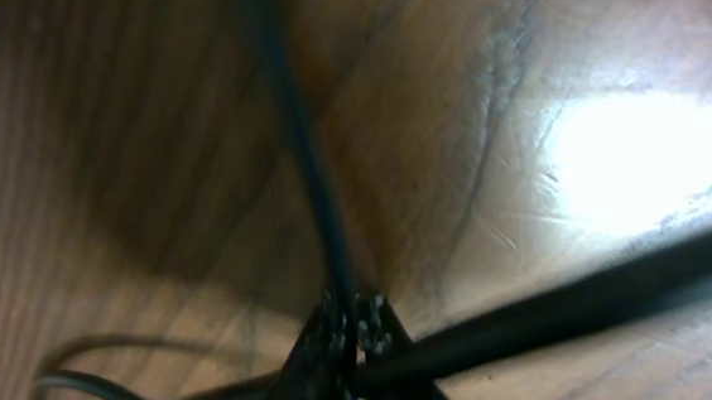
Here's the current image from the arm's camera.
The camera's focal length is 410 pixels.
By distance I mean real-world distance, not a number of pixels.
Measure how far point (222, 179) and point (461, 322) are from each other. About 6.0 centimeters
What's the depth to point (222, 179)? About 8.4 centimeters
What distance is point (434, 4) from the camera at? About 6.3 centimeters
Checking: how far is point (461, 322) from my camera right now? About 9.1 centimeters
